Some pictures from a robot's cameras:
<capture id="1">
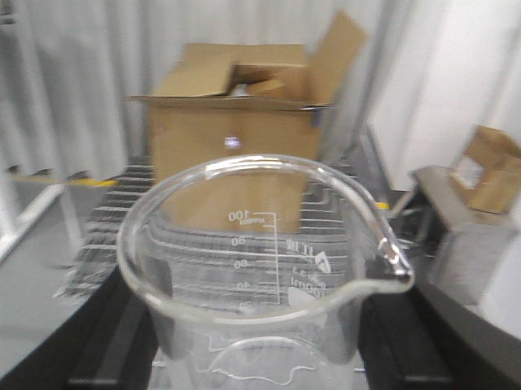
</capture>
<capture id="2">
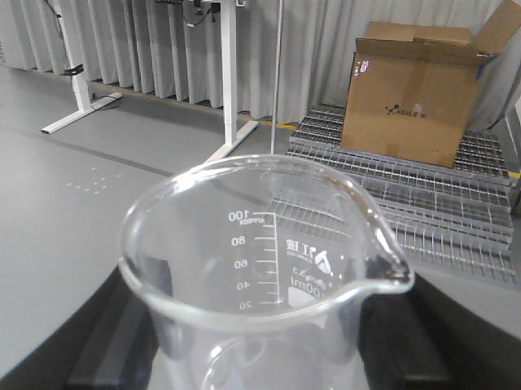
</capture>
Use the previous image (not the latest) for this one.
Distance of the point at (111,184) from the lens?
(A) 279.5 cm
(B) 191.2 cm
(B)
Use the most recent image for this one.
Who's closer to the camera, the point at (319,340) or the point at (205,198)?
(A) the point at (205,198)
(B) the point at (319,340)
(B)
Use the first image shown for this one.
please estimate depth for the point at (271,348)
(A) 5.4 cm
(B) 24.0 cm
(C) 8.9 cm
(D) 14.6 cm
(C)
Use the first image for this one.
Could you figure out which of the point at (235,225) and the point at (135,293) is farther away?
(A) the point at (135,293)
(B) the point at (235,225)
(B)
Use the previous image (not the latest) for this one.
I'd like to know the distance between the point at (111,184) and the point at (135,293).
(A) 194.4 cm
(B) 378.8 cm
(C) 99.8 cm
(A)
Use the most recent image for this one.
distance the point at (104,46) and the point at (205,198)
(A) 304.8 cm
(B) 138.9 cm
(A)
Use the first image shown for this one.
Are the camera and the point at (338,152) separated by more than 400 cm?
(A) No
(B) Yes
(A)
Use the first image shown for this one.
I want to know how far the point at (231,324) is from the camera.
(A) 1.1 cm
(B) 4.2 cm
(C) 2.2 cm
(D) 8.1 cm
(D)
